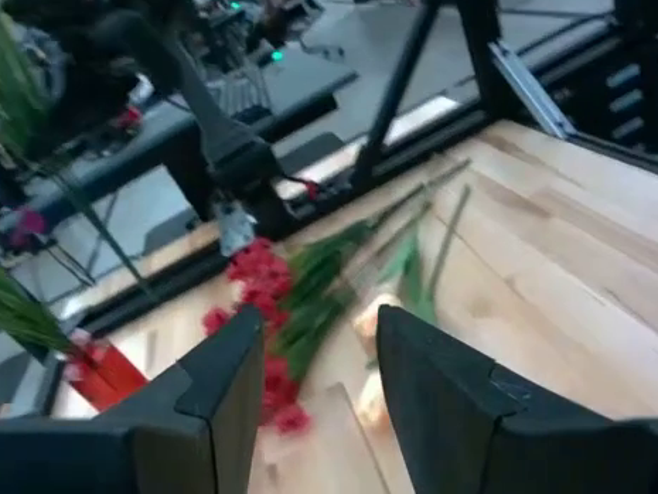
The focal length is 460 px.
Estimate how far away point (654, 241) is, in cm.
38.3
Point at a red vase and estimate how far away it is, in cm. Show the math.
Pixel: (108, 380)
Opposite edges: (85, 396), (123, 355)
Apparent size = √((123 − 85)² + (396 − 355)²) = 56 px
True size ≈ 5.0 cm
Distance = focal length × true size ÷ apparent size = 460 × 5.0 ÷ 56 = 41.1 cm
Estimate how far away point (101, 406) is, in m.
0.438
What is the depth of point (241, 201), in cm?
65.1
